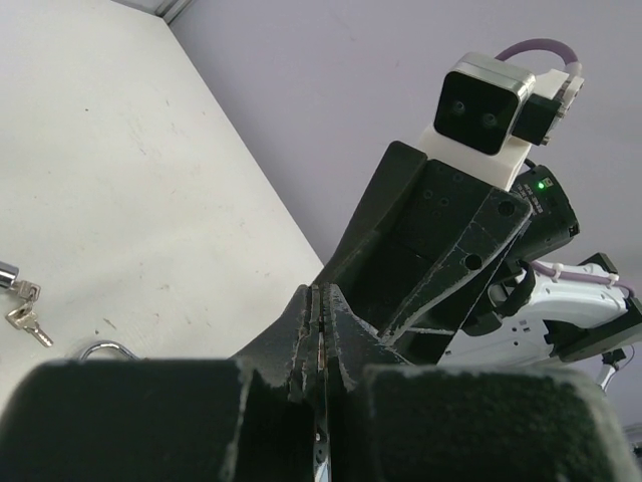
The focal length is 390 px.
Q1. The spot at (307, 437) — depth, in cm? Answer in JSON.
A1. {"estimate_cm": 6}

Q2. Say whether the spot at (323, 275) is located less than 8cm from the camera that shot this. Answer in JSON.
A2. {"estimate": false}

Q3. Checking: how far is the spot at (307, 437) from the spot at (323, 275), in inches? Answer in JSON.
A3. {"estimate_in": 5}

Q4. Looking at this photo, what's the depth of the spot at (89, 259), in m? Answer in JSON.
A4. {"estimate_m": 0.40}

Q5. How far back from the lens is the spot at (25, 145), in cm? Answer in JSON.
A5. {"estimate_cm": 40}

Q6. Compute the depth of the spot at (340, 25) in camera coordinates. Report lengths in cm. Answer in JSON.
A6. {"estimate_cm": 74}

